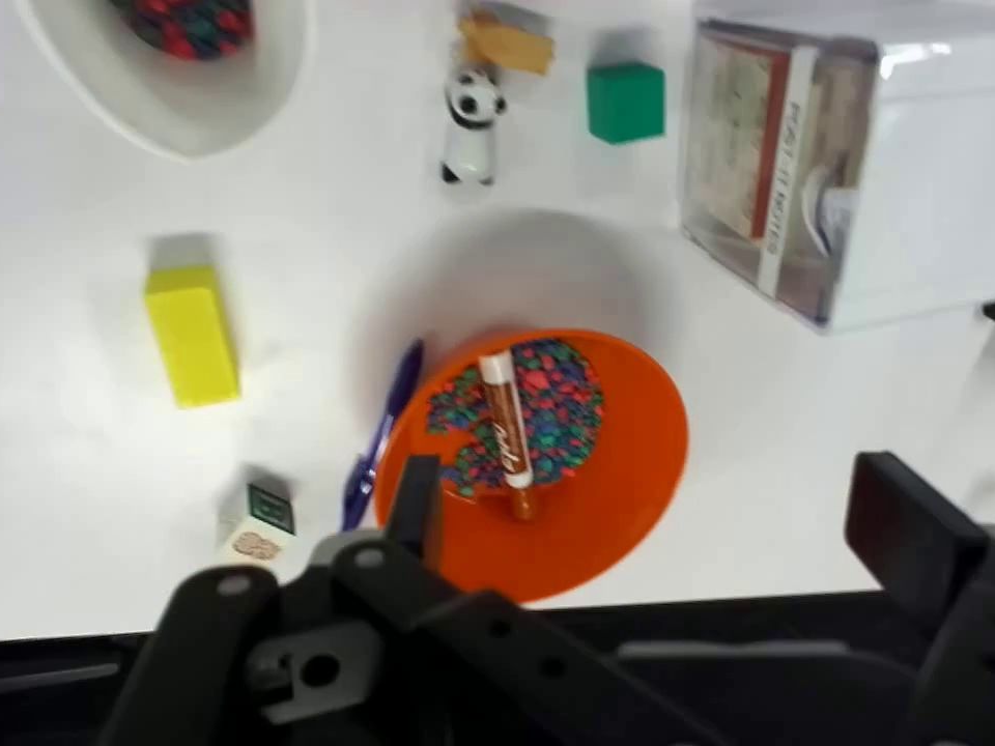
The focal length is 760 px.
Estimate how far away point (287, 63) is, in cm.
24.6
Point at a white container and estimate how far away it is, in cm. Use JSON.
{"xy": [186, 107], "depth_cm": 27.0}
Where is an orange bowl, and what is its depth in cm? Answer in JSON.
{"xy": [527, 561], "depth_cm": 47.2}
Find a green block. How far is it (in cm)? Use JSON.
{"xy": [623, 86], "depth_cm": 35.8}
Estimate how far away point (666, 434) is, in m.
0.448
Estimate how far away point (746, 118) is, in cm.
34.8
